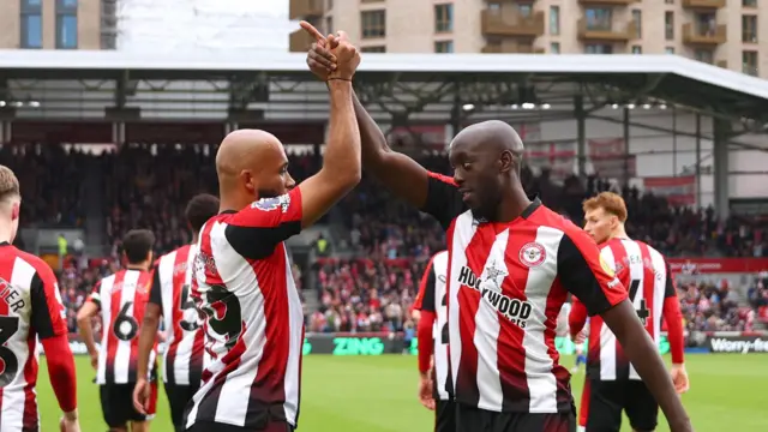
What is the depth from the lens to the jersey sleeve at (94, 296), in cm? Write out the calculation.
Edges: (99, 280), (97, 311)
True size across the line of sight ≈ 26.5 cm
Apparent size = √((99 - 97)² + (311 - 280)²) = 31 px
Focal length ≈ 1290 px
Distance from the camera = focal length · true size / apparent size = 1290 · 26.5 / 31 = 1102.7 cm
